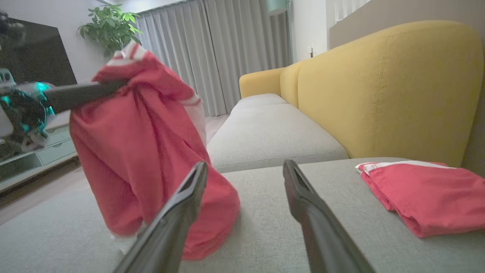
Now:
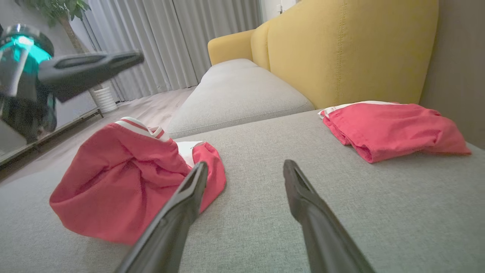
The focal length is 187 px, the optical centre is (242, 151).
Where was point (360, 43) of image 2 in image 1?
[399, 95]
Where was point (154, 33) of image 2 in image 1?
[192, 66]
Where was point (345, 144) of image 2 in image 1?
[389, 209]
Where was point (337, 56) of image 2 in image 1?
[373, 106]
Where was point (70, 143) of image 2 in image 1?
hidden
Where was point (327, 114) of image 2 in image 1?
[367, 171]
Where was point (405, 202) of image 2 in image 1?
out of view
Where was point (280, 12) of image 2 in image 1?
[311, 54]
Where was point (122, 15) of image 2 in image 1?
[166, 50]
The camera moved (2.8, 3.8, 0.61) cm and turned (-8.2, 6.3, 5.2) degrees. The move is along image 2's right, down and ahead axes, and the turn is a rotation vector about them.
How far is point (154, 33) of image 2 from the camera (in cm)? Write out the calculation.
Same point in image 1: (192, 66)
Lens distortion: small
With the camera's turn undone = (192, 66) rotated by (8.2, -6.3, -5.2) degrees = (154, 33)
Parallax in x = 154 - 154 = 0 px, too small to triangulate
Depth ≈ 309.2 cm
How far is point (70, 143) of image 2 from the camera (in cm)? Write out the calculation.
Same point in image 1: hidden, so can't triangulate
Depth ≈ 192.8 cm
